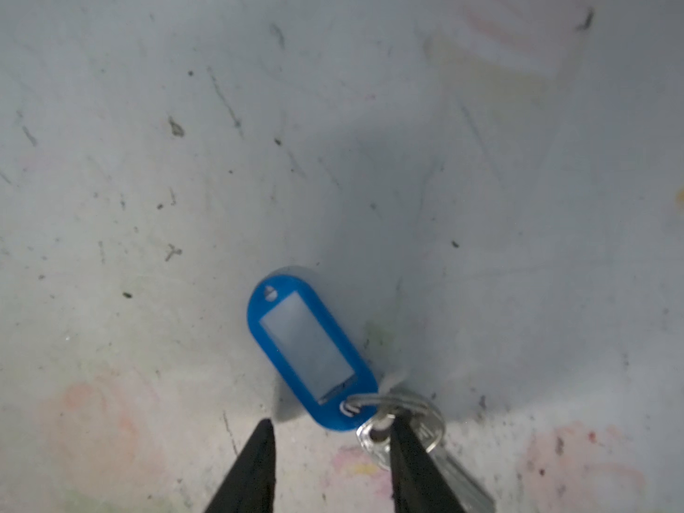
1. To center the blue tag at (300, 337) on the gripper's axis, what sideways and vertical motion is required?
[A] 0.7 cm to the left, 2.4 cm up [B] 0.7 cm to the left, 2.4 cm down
A
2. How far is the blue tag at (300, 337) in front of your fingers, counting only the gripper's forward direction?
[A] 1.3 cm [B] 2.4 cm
A
